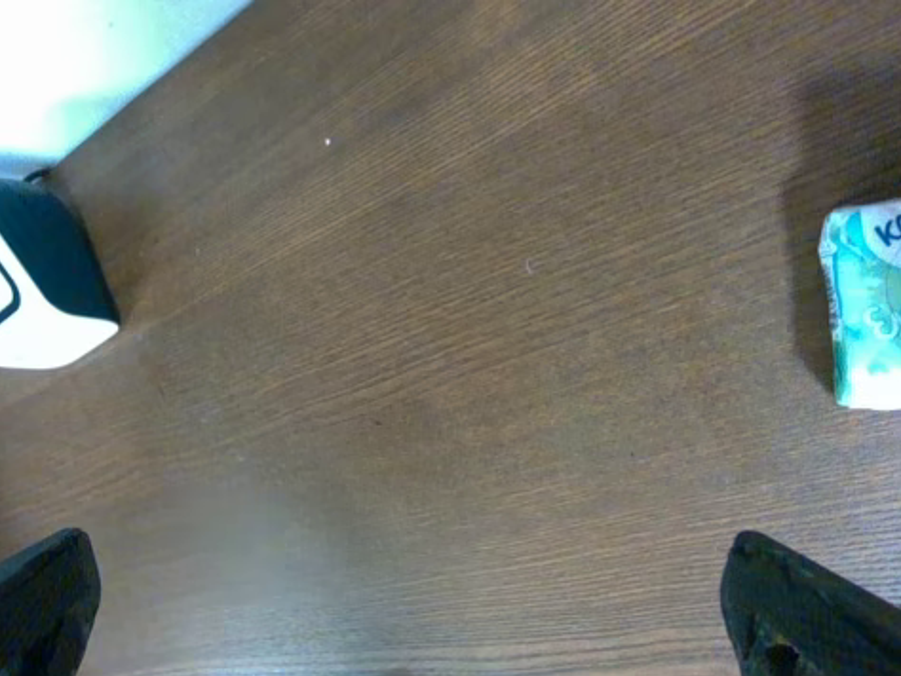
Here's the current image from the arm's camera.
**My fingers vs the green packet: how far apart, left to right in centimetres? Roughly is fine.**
17 cm right

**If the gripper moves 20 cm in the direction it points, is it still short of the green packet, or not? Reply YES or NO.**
NO

